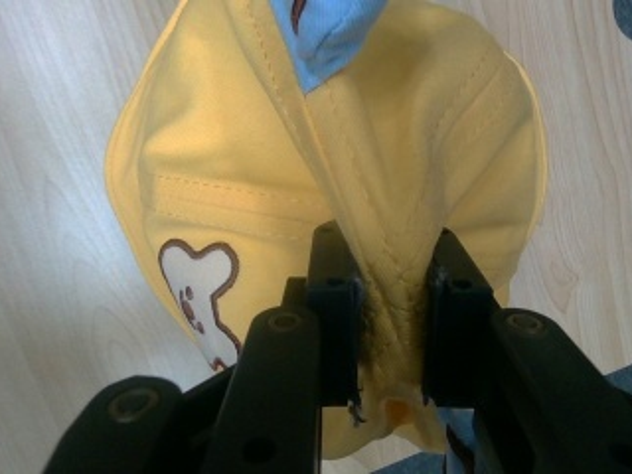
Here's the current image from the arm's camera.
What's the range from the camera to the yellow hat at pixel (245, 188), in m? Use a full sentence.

The estimated depth of the yellow hat at pixel (245, 188) from the camera is 0.108 m.

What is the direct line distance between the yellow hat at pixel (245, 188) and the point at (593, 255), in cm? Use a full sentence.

The actual distance between the yellow hat at pixel (245, 188) and the point at (593, 255) is close to 28.9 cm.

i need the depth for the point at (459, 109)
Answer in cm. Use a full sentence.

Looking through the camera, the point at (459, 109) is about 10.6 cm away.

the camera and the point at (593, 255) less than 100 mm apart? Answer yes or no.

no

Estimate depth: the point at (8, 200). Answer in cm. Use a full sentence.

The camera sees the point at (8, 200) at a depth of 23.8 cm.

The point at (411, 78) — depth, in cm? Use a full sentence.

The camera is separated from the point at (411, 78) by 9.6 cm.

